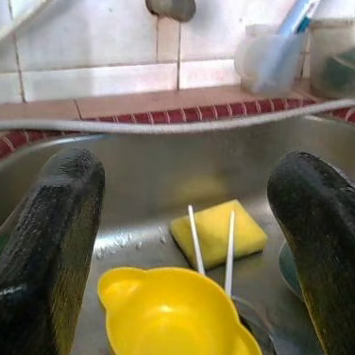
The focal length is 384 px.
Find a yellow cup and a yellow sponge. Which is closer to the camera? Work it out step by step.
Yellow cup: pixel (177, 321), depth ≈ 33.6 cm
Yellow sponge: pixel (219, 232), depth ≈ 44.4 cm
Depths: 33.6 < 44.4
Closer to the camera: yellow cup
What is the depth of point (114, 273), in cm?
33.9
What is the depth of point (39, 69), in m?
0.428
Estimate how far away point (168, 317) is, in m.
0.339
